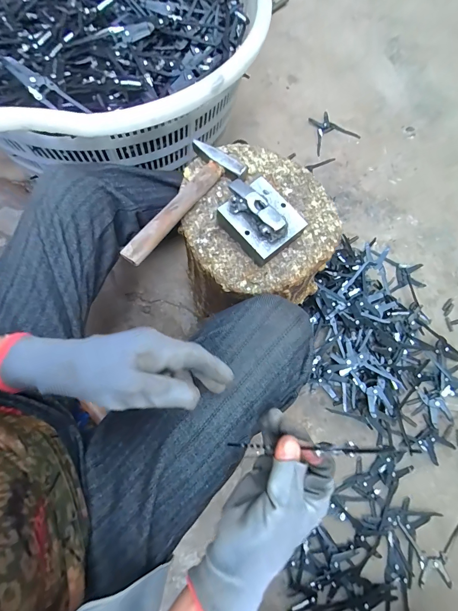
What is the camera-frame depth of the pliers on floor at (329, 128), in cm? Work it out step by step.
Edges: (316, 155), (360, 136)
Actual size parallel to the image plane: about 13.6 cm
Size in pixels = sqrt((360 - 316)^2 + (155 - 136)^2) = 48 px
Focal length: about 330 px
Depth = focal length * actual size / size in pixels = 330 * 13.6 / 48 = 93.5 cm
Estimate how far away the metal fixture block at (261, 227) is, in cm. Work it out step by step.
Edges: (229, 184), (287, 245)
Actual size parallel to the image plane: about 11.3 cm
Size in pixels = sqrt((287 - 229)^2 + (245 - 184)^2) = 84 px
Depth = focal length * actual size / size in pixels = 330 * 11.3 / 84 = 44.4 cm
